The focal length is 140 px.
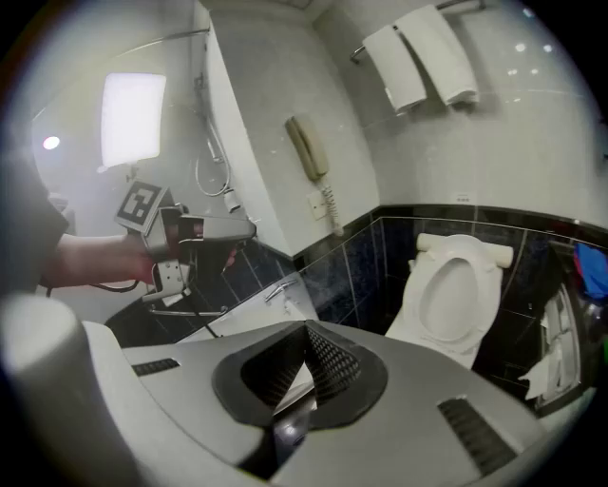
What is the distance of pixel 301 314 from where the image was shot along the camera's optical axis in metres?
0.893

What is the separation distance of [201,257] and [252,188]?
1.223 feet

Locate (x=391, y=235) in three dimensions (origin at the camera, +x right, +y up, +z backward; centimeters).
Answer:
(49.1, 6.0, -74.1)

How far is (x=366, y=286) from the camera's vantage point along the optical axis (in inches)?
30.45

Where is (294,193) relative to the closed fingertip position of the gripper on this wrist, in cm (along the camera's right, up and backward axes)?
(-2.9, 22.0, -33.4)

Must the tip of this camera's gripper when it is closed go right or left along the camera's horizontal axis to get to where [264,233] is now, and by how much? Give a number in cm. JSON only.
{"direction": "left", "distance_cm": 17.3}

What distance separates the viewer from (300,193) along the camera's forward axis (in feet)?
1.487

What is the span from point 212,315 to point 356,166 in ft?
4.752

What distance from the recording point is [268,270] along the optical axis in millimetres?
1221

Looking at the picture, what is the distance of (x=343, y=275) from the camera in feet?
2.088

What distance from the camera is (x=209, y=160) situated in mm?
674

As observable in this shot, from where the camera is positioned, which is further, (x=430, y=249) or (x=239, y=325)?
(x=239, y=325)

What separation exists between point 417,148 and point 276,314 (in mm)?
1257

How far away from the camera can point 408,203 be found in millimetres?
584

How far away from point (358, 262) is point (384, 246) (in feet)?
0.878

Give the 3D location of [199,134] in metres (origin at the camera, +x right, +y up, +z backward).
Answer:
(-0.624, 0.655, -0.597)

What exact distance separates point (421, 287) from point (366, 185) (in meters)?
0.511

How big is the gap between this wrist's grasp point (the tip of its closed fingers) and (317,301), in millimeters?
501

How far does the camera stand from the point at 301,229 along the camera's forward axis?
0.477 meters

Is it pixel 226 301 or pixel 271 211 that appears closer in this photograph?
pixel 271 211

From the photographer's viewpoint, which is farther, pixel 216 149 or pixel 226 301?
pixel 226 301

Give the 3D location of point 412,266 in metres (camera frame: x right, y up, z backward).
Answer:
(0.503, -0.097, -0.576)

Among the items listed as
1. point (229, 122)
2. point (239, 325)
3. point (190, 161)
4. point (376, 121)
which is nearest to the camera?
point (229, 122)

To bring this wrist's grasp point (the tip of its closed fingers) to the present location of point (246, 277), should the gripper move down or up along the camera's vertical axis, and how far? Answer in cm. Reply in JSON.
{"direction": "down", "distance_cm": 20.7}

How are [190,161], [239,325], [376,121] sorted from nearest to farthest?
1. [376,121]
2. [190,161]
3. [239,325]

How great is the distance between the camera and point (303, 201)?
0.462m

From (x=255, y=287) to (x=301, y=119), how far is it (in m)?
1.194
